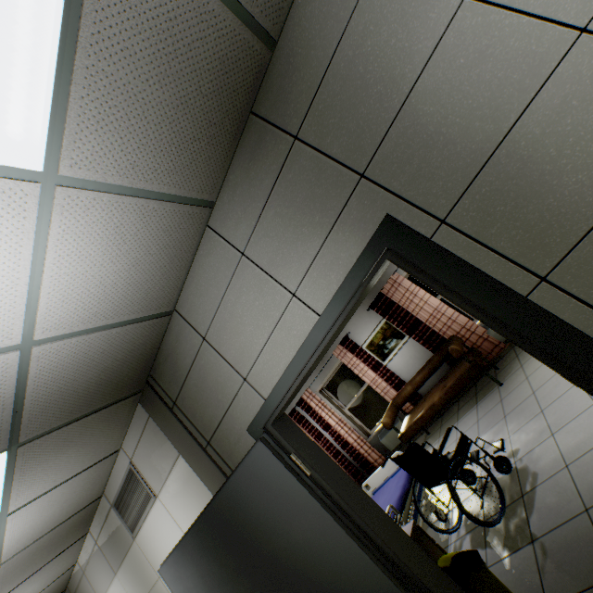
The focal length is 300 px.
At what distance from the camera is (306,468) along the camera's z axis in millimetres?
2070

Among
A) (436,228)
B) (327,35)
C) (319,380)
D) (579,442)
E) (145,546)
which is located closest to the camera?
(436,228)

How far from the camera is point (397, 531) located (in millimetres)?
1988

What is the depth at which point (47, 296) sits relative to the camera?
1607 millimetres

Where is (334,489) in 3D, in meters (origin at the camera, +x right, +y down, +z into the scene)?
(0.26, 1.31, 2.02)

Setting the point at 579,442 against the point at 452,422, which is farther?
the point at 452,422

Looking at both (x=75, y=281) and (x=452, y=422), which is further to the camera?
(x=452, y=422)

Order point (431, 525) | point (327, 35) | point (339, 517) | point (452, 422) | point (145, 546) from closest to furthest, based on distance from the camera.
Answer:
point (327, 35) < point (339, 517) < point (431, 525) < point (145, 546) < point (452, 422)

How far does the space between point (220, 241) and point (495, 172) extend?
5.55 ft

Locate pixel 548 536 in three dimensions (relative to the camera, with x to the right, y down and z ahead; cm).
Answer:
(193, 183, 227)

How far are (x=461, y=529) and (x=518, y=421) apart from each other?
1.47m

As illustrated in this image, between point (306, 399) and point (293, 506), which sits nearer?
point (293, 506)

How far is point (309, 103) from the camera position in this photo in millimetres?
1697

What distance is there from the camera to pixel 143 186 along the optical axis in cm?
163

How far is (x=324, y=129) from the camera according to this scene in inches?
65.9

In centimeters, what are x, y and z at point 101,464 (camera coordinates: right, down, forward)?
(-212, 183, 323)

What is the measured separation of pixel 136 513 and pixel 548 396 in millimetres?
5006

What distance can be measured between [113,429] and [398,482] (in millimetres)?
3402

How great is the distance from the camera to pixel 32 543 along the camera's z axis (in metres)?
3.16

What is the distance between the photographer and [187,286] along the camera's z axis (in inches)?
95.5

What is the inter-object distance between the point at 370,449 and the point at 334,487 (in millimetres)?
5845

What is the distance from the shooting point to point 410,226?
1530mm

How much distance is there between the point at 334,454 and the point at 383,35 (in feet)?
27.1
